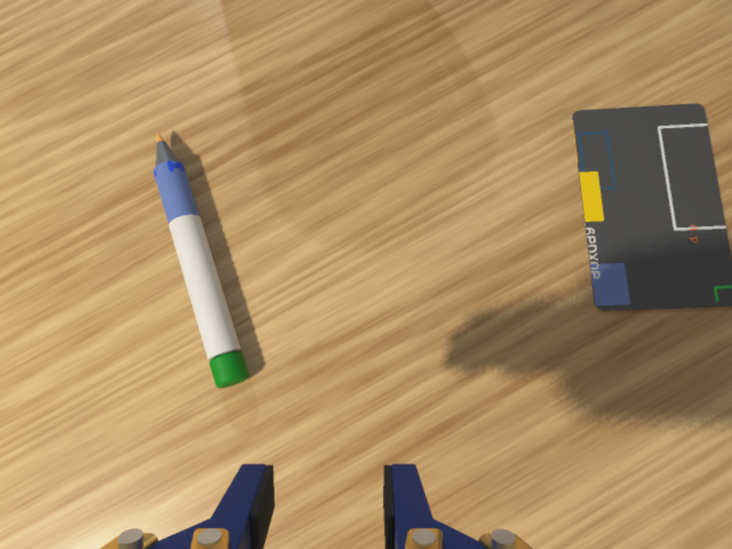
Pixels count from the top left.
Query: depth check: the point at (200, 30) vs the card at (652, 208), which is farther
(A) the card at (652, 208)
(B) the point at (200, 30)
Result: (B) the point at (200, 30)
Query: Please report the distance between the lens and the marker at (199, 269).
(A) 42.7 centimetres
(B) 12.3 centimetres
(C) 22.9 centimetres
Result: (C) 22.9 centimetres
Query: Depth reading at the point at (371, 265)?
(A) 23.8 centimetres
(B) 46.2 centimetres
Result: (A) 23.8 centimetres
Query: I'm wondering how far the marker at (199, 269) is from the card at (652, 208).
(A) 10.7 centimetres
(B) 18.2 centimetres
Result: (B) 18.2 centimetres
Query: How far off is the point at (254, 405) from whoever took this picture?
(A) 22.8 centimetres
(B) 42.8 centimetres
(C) 12.1 centimetres
(D) 6.5 centimetres
Result: (A) 22.8 centimetres
Query: Depth of the point at (162, 364) from the viewer?
(A) 23.4 centimetres
(B) 42.3 centimetres
(C) 138.2 centimetres
(D) 76.5 centimetres
Result: (A) 23.4 centimetres
Query: How far into the scene is the point at (605, 396), counting from the camera?
(A) 72.0 centimetres
(B) 130.5 centimetres
(C) 39.8 centimetres
(D) 22.0 centimetres
Result: (D) 22.0 centimetres
Query: What is the distance between the camera and the point at (724, 381)?
(A) 32.9 centimetres
(B) 21.8 centimetres
Result: (B) 21.8 centimetres
